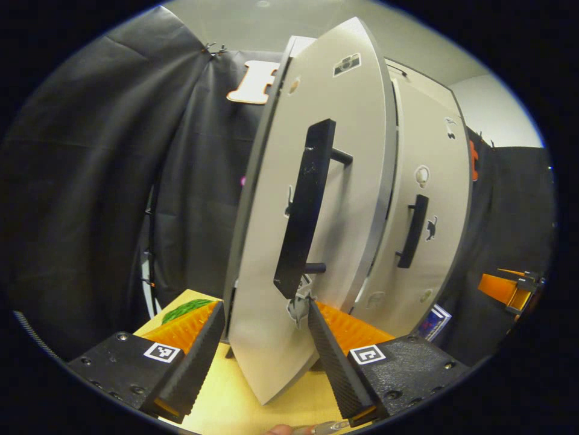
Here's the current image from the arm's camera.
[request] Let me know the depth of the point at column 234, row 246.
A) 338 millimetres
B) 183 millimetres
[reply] A) 338 millimetres
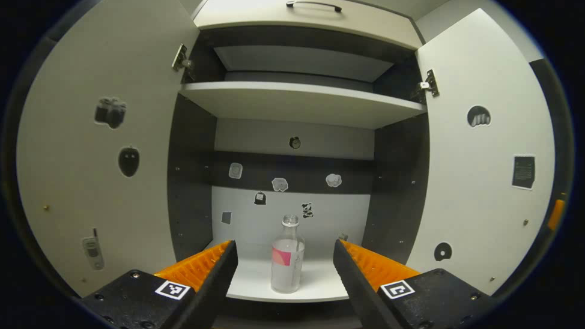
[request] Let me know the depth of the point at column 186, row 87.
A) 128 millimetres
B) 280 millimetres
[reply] B) 280 millimetres
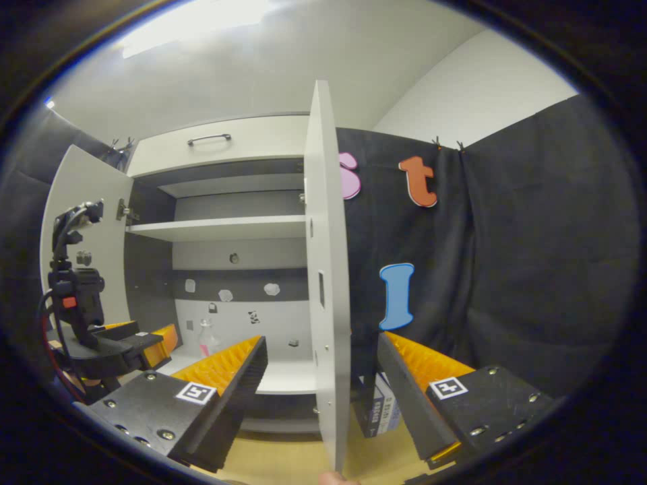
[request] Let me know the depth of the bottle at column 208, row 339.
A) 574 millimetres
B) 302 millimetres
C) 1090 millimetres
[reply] A) 574 millimetres
